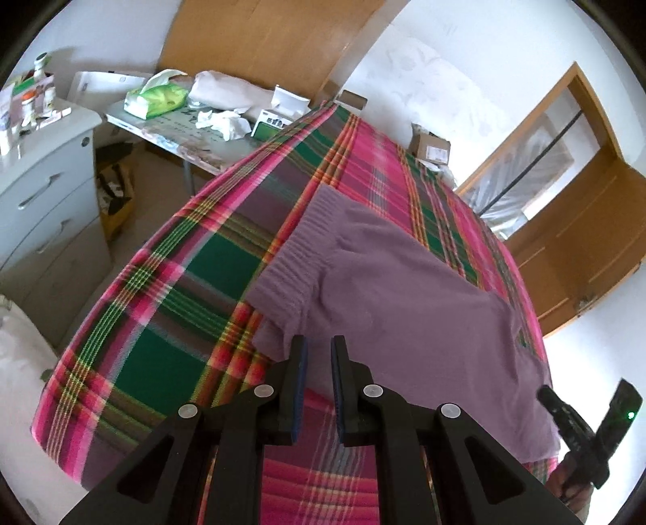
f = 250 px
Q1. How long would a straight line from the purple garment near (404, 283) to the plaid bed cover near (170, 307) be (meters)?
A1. Straight line: 0.176 meters.

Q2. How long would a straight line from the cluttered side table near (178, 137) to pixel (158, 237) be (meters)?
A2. Straight line: 0.380 meters.

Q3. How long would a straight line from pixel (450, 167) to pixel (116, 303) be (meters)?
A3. Straight line: 1.657 meters.

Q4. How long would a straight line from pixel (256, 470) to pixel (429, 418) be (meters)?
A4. Straight line: 0.057 meters.

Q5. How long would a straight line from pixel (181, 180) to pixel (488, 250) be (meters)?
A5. Straight line: 1.280 meters.

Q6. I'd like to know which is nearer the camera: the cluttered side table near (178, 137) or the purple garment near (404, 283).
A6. Should be the purple garment.

